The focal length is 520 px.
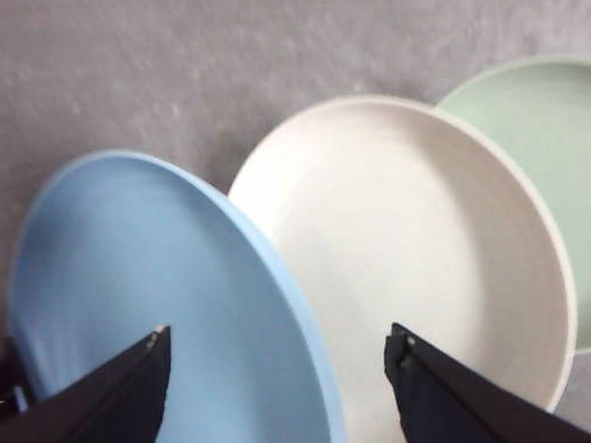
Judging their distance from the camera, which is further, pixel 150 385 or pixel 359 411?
pixel 359 411

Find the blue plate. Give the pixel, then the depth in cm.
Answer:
[133, 295], 23.9 cm

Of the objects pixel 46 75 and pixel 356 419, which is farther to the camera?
pixel 46 75

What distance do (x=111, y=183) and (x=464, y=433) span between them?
179 mm

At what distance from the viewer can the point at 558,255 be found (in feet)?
0.710

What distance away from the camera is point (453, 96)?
38.1 centimetres

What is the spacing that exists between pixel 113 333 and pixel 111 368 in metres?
0.153

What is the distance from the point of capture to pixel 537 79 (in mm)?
363

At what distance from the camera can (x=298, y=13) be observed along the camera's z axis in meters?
0.524

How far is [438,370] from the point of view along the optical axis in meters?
0.104

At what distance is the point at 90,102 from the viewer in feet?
1.309

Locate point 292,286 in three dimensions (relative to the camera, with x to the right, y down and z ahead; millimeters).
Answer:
(-1, 22, 174)

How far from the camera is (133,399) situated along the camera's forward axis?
0.341 feet

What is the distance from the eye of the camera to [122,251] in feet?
0.775

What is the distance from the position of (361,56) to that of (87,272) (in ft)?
1.214

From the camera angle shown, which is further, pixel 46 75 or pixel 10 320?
pixel 46 75

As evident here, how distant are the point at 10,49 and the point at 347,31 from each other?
1.003ft

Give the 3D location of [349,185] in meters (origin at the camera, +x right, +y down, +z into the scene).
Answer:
(0.030, -0.020, 0.294)
